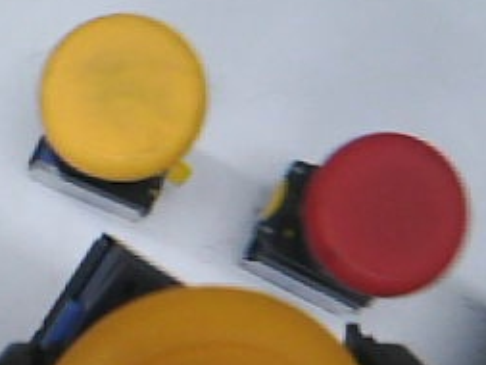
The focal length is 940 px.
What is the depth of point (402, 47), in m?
0.300
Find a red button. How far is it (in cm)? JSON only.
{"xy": [385, 212], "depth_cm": 21.3}
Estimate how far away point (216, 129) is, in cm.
28.8
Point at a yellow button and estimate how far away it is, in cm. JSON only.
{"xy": [121, 89], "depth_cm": 20.8}
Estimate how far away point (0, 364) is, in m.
0.115
